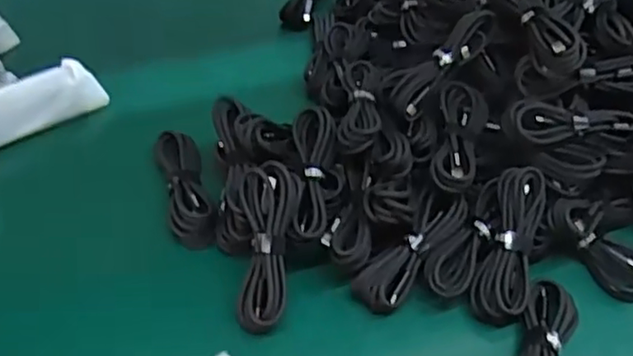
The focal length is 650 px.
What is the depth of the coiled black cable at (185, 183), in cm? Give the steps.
Edge pixels: (173, 131), (199, 248)
Physical size ≈ 9.3 cm
Size in pixels = √((199 − 173)² + (248 − 131)²) = 120 px
Depth = focal length × physical size ÷ size in pixels = 650 × 9.3 ÷ 120 = 50.4 cm
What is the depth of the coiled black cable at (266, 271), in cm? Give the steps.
Edge pixels: (268, 160), (265, 333)
Physical size ≈ 11.6 cm
Size in pixels = √((268 − 265)² + (333 − 160)²) = 173 px
Depth = focal length × physical size ÷ size in pixels = 650 × 11.6 ÷ 173 = 43.6 cm
